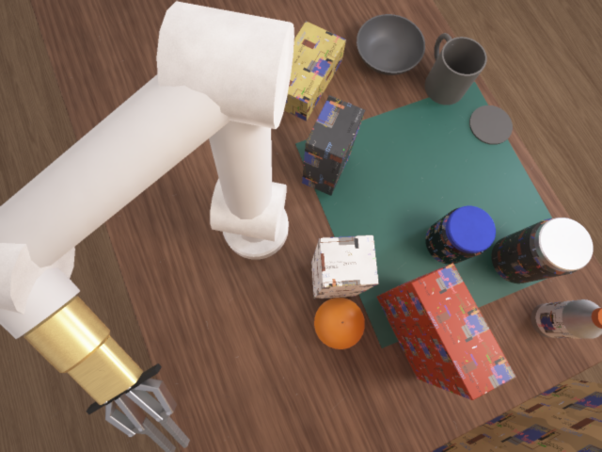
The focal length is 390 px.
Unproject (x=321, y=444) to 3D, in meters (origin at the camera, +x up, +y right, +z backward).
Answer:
(-0.356, 0.033, -0.642)

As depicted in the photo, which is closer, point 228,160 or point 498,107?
point 228,160

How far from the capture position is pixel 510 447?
2.577 feet

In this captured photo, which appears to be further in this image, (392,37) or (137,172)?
(392,37)

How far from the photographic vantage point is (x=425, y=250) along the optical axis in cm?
72.8

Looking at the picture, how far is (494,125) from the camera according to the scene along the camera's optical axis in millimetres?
793

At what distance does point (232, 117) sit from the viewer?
0.348 meters

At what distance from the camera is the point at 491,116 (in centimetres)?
79.8

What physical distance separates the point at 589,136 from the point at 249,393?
1709 millimetres

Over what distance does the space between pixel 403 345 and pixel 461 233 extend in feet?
0.691

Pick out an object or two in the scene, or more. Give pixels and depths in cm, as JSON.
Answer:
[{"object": "jar", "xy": [460, 234], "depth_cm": 62.6}, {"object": "box", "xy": [343, 266], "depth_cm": 51.6}, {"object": "mug", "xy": [460, 60], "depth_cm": 78.7}]

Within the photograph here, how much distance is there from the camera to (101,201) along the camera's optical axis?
1.141ft

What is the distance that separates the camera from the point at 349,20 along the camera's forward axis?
855mm

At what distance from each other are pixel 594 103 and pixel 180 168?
5.767ft

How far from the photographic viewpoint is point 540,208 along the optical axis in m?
0.755

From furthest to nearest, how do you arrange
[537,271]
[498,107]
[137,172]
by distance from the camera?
1. [498,107]
2. [537,271]
3. [137,172]

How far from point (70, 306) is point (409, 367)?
1.737ft

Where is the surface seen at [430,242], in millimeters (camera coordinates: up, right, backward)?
(-29, 230, -702)
